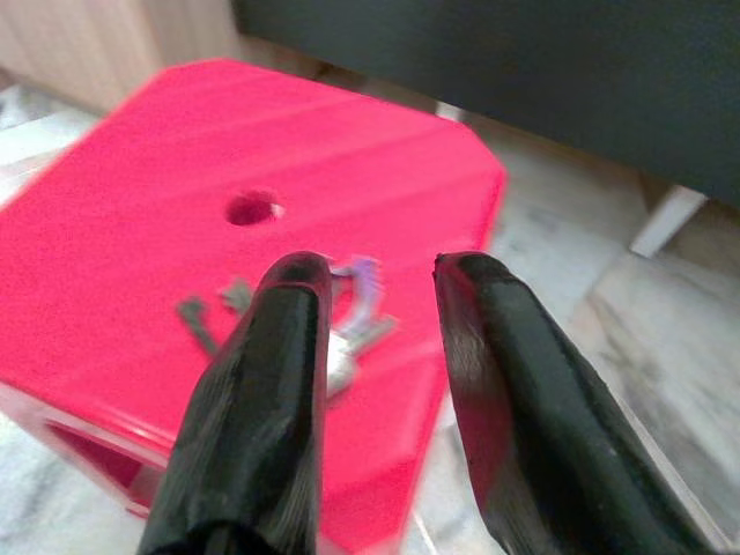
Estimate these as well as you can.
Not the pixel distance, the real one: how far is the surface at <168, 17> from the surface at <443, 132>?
52.7 cm

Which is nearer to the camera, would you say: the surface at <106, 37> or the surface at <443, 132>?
The surface at <443, 132>

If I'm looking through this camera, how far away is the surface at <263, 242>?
24.8 cm

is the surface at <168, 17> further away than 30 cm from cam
Yes

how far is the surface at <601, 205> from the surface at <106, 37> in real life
90.0 cm

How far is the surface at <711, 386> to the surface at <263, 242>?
75.0 cm

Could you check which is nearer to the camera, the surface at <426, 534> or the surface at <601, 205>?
The surface at <426, 534>

